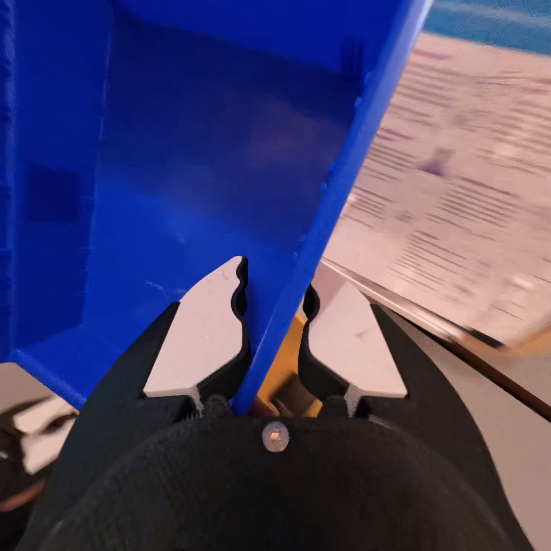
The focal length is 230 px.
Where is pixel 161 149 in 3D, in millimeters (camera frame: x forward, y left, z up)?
(173, 85, 94)

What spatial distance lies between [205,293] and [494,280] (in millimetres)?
285

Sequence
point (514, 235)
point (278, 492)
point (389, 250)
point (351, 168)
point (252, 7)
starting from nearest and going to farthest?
1. point (278, 492)
2. point (351, 168)
3. point (252, 7)
4. point (514, 235)
5. point (389, 250)

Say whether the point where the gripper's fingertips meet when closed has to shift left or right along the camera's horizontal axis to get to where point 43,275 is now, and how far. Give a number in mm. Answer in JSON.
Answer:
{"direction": "left", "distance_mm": 186}

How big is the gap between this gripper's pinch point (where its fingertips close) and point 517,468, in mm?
450

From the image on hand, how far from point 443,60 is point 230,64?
0.531 ft

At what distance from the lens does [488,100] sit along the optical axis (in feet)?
0.570

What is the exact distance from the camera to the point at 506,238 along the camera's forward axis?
21.1 cm

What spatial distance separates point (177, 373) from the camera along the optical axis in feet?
0.219

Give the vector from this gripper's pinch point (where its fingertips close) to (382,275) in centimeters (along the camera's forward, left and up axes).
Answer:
(14.5, -13.3, -0.8)

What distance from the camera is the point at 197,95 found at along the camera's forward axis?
15.7cm

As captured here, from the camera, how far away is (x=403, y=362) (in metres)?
0.070

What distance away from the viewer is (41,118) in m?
0.150

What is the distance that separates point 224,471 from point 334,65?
0.178 m

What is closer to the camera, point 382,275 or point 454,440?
point 454,440

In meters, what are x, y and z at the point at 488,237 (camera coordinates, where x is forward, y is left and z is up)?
(0.218, -0.201, 0.036)

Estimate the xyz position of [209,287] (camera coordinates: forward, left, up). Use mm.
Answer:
(101, 29, -5)

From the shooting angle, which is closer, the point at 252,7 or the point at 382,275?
the point at 252,7

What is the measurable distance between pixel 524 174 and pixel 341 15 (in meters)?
0.192

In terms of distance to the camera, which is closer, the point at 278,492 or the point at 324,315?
the point at 278,492

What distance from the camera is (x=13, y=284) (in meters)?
0.171

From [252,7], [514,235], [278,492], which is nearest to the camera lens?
[278,492]

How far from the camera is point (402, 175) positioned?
0.749 ft

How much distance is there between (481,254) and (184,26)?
307 millimetres

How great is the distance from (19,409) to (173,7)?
1.373ft

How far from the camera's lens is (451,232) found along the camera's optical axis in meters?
0.231

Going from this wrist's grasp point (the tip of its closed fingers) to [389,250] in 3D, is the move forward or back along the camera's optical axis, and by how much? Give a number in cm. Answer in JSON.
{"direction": "forward", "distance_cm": 12.7}
